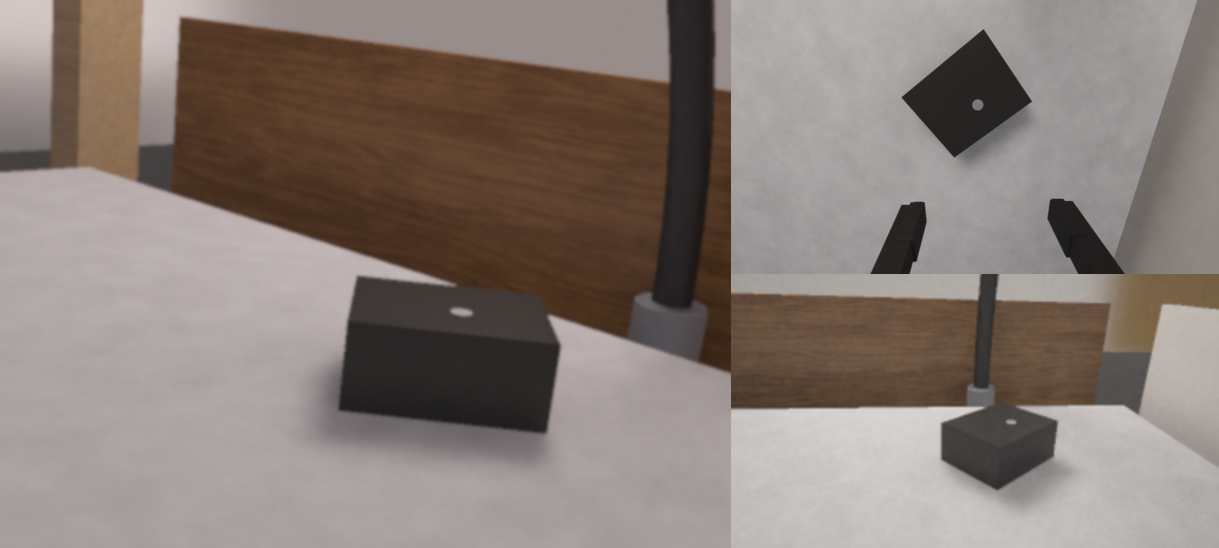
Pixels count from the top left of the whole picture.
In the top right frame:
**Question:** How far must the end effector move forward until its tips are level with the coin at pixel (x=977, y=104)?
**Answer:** 27.5cm

